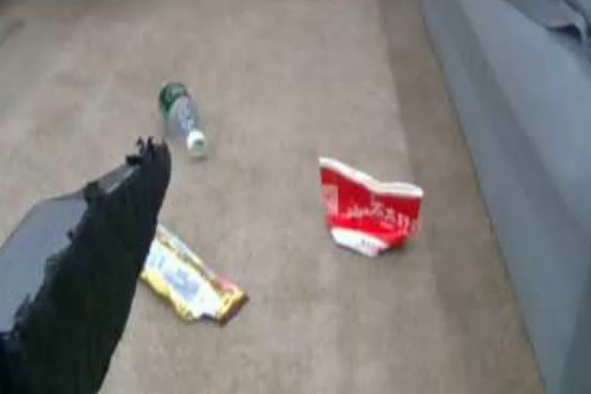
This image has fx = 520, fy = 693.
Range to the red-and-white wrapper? About 785 mm
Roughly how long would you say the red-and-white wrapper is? About 152 mm
